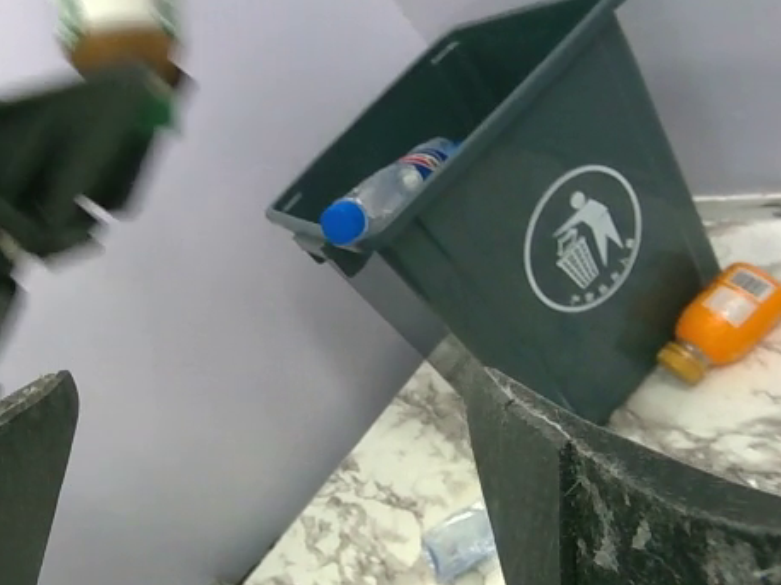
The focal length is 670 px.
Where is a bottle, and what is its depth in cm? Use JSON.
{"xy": [746, 301], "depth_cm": 60.0}
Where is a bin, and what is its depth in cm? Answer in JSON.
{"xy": [553, 243], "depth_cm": 57.3}
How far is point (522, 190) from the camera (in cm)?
54.6
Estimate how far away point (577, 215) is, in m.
0.576
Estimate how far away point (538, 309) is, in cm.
58.9
